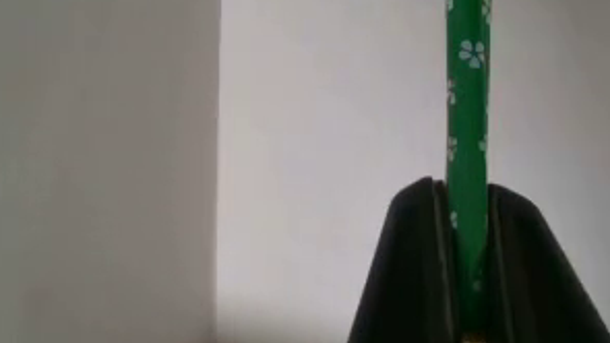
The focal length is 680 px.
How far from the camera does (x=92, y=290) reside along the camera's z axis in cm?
19.2

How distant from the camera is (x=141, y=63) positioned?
0.19 m

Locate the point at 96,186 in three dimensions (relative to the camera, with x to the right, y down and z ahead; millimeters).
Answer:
(-53, 4, 185)

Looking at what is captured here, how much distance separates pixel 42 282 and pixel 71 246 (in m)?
0.01

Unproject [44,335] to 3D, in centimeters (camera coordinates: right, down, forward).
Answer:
(-6.3, 4.1, 17.6)

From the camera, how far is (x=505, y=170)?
0.22m

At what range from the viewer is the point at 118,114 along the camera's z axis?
188 millimetres

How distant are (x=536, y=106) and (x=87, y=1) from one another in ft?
0.42

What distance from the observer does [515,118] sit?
0.685 feet

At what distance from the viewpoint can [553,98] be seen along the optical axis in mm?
201

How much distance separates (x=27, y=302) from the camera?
16.8cm

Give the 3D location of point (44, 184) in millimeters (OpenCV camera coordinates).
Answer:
(-59, 4, 166)

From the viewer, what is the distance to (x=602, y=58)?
0.19 metres

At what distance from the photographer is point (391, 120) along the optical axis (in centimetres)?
22.2

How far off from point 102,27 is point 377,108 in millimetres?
87
